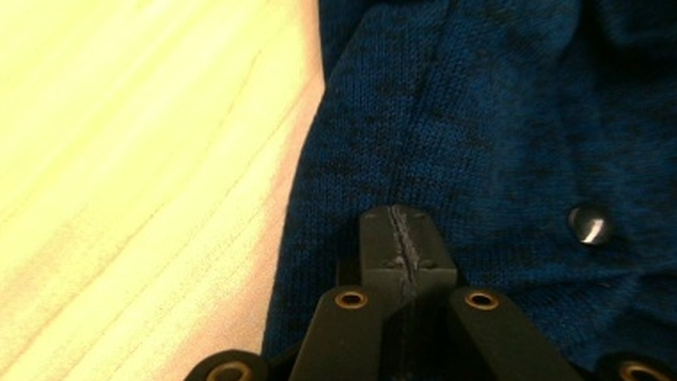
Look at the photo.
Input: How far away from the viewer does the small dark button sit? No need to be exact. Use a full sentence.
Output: The small dark button has a depth from the camera of 12 cm.
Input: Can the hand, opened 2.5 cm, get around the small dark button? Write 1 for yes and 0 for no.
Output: 1
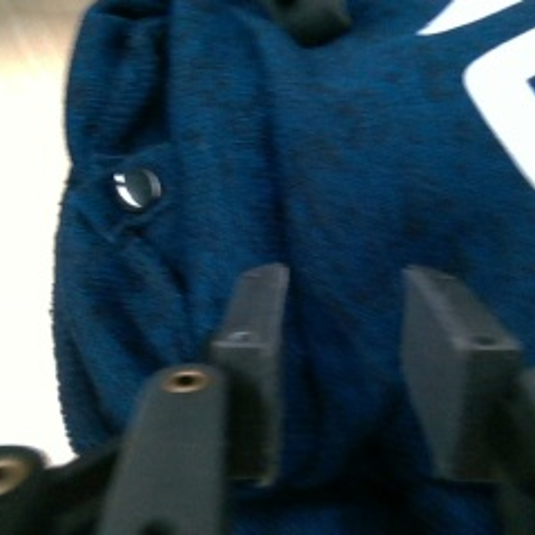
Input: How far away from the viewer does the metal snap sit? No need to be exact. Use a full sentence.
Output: The metal snap has a depth from the camera of 14 cm.
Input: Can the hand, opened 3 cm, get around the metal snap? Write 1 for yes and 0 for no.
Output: 1
